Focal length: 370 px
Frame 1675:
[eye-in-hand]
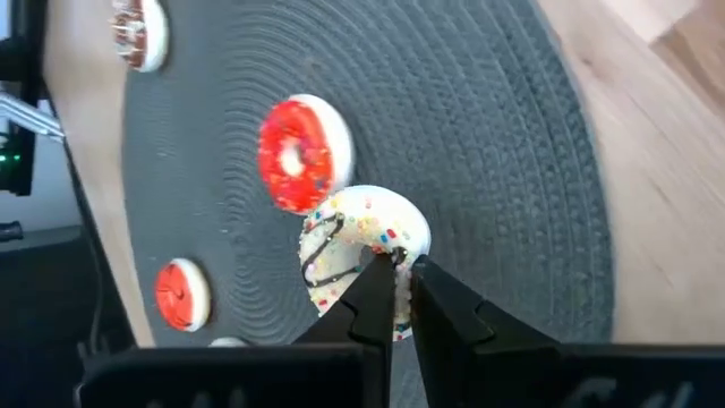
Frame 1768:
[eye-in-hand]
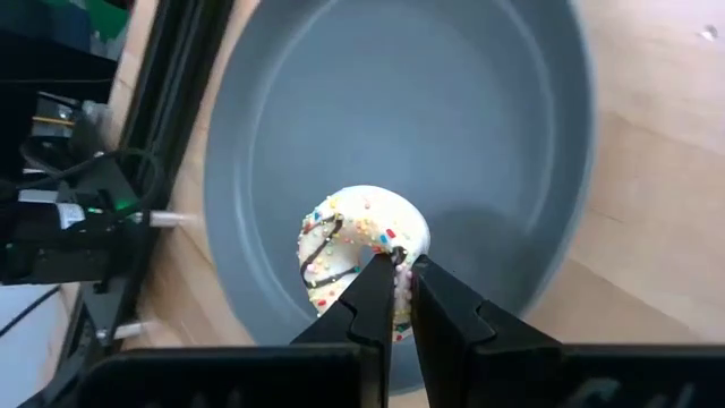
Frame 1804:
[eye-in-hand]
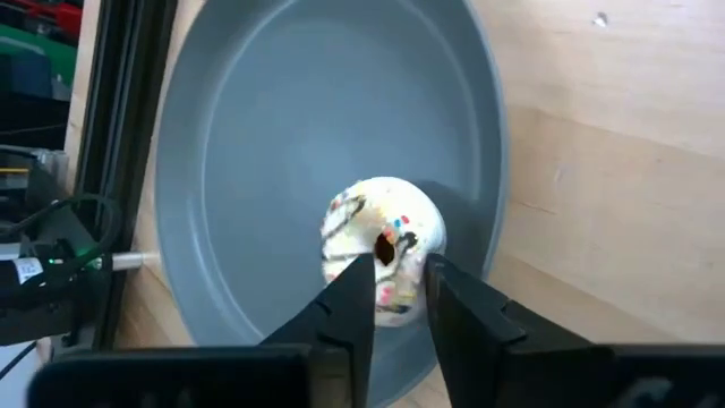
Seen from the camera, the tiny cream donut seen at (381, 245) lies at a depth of 112mm.
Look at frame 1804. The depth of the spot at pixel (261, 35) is 173mm.
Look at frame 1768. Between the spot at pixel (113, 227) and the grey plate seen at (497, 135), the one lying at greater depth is the spot at pixel (113, 227).
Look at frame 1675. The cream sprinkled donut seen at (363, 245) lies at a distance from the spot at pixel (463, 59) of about 67mm.
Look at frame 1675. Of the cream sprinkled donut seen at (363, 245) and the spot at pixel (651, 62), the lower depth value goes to the spot at pixel (651, 62).
